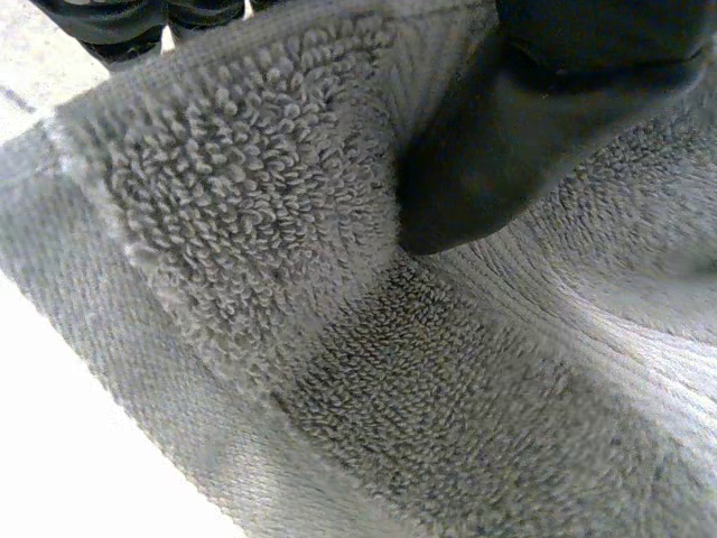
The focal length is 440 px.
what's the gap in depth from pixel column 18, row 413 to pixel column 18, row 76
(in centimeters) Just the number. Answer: 10
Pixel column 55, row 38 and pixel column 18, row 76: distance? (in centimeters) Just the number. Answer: 6
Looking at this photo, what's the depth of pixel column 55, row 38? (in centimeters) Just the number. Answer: 51
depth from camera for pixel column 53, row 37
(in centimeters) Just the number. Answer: 51
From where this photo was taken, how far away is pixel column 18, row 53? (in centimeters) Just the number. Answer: 51
